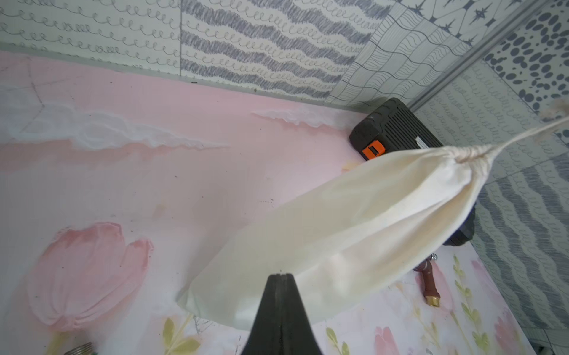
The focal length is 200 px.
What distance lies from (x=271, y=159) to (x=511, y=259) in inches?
29.40

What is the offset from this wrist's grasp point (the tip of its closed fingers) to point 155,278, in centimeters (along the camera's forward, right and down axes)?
(16.5, -16.3, 7.9)

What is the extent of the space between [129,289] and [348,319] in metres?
0.33

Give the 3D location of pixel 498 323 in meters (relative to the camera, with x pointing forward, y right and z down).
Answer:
(0.480, 0.523, 0.341)

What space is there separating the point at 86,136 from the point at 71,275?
0.616 ft

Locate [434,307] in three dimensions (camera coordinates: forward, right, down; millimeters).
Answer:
(424, 327, 269)

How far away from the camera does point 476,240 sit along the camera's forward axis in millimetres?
638

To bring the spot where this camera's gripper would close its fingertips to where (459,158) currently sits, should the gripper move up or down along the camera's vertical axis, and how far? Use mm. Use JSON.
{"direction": "up", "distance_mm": 58}

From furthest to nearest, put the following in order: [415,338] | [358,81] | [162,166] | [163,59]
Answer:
[358,81], [163,59], [415,338], [162,166]

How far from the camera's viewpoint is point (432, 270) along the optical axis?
1.548 ft

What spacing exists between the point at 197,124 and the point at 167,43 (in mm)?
159

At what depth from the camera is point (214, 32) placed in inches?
15.61

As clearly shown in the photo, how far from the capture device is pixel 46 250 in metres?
0.23

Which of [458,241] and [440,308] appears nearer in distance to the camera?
[440,308]

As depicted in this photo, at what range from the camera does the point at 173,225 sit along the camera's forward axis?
0.30 metres

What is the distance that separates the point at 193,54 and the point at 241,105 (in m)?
0.14

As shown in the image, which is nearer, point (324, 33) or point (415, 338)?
point (415, 338)

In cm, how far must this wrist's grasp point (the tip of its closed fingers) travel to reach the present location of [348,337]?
32.2

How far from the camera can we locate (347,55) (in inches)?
20.32

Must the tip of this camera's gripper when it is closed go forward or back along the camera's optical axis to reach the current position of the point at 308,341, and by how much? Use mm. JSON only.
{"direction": "back", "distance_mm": 36}

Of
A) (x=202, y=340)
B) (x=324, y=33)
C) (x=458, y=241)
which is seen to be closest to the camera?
(x=202, y=340)

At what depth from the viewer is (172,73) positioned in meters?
0.45

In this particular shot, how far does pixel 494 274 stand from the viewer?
606mm

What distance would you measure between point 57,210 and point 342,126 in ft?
1.99

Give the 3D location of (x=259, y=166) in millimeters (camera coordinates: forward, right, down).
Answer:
(409, -44, -13)

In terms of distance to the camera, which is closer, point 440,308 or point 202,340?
point 202,340

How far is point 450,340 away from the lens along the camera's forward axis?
0.40 m
